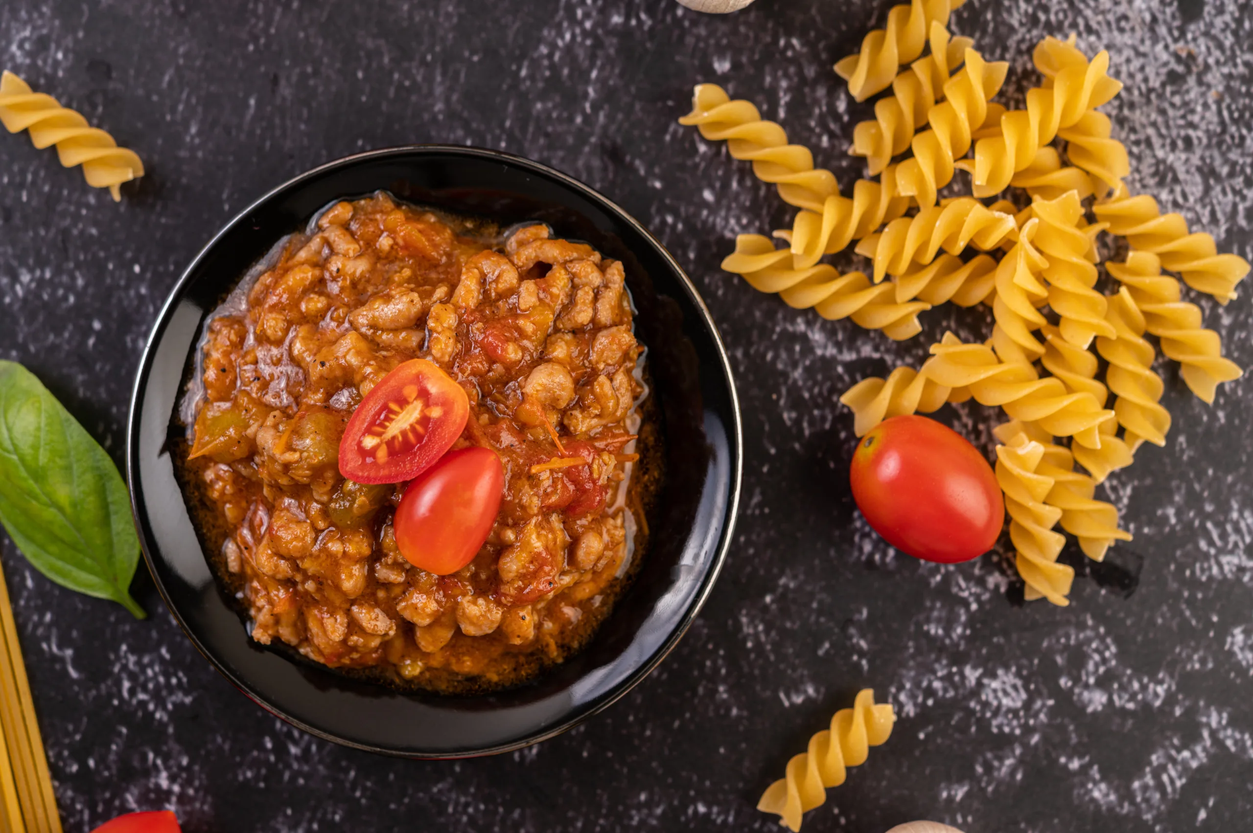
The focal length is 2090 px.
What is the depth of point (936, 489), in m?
0.40
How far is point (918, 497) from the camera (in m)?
0.40
